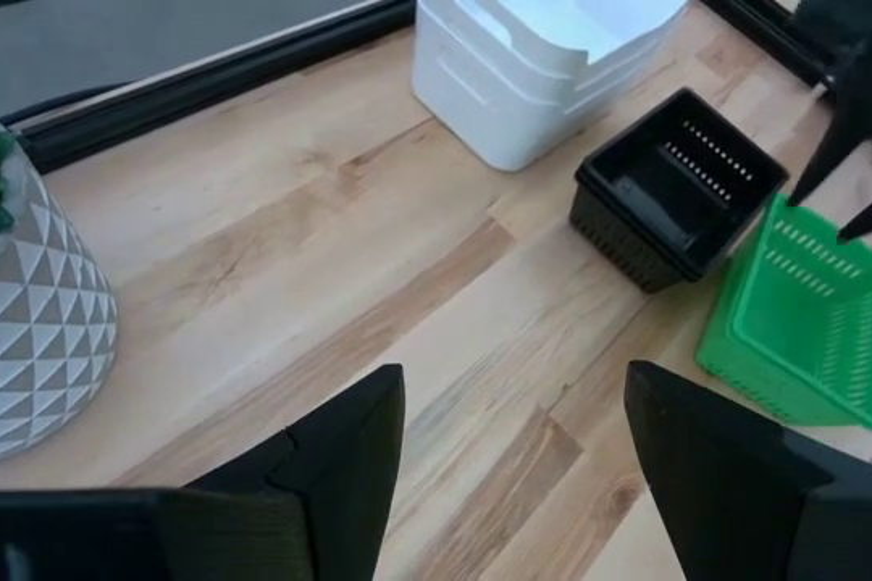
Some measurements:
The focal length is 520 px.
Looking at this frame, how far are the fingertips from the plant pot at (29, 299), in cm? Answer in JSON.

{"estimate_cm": 20.9}

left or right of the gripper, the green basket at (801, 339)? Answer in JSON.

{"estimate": "right"}

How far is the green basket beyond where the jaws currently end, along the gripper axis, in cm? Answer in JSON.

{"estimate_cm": 29.6}

